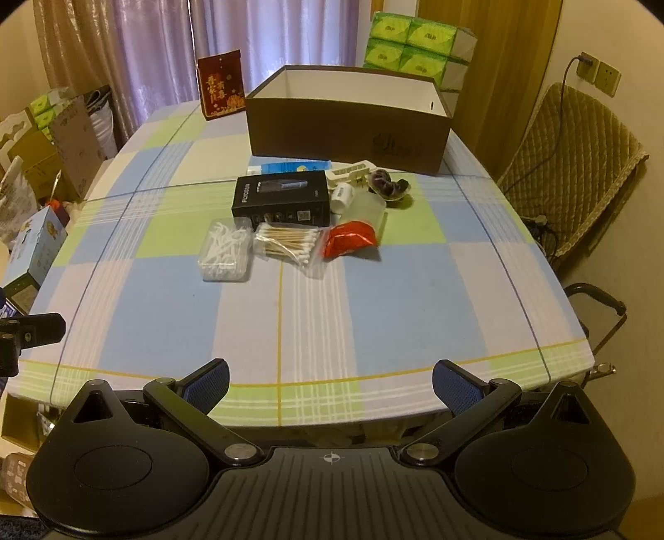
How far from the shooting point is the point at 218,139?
22.66 inches

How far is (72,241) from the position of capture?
0.397 metres

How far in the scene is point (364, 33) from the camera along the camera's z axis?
1055 millimetres

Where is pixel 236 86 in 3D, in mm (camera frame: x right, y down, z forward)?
(-223, -472, 595)

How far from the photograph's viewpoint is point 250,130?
0.485m

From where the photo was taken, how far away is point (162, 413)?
7.1cm

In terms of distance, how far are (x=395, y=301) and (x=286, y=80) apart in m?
0.585

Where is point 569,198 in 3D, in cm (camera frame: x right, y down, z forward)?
(69.0, -25.7, 67.8)

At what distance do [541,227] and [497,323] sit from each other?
710 mm

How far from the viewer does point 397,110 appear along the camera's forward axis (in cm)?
41.7

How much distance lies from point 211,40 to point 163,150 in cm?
114.8

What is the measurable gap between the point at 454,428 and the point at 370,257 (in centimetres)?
32.9

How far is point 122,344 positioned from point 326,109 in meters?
0.441

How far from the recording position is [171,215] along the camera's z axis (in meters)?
0.434

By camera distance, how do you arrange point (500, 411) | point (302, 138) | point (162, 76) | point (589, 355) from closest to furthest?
point (500, 411)
point (589, 355)
point (302, 138)
point (162, 76)

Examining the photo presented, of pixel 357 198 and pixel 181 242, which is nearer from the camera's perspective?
pixel 181 242

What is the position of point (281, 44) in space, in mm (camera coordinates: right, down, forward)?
(-256, -1250, 1225)

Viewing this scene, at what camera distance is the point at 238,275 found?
349 millimetres

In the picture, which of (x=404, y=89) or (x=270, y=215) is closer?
(x=270, y=215)

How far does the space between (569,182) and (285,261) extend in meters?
0.852

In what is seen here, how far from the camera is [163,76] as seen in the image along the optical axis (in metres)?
1.205

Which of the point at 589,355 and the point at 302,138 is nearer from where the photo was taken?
the point at 589,355

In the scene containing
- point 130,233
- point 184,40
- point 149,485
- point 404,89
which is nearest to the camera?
point 149,485
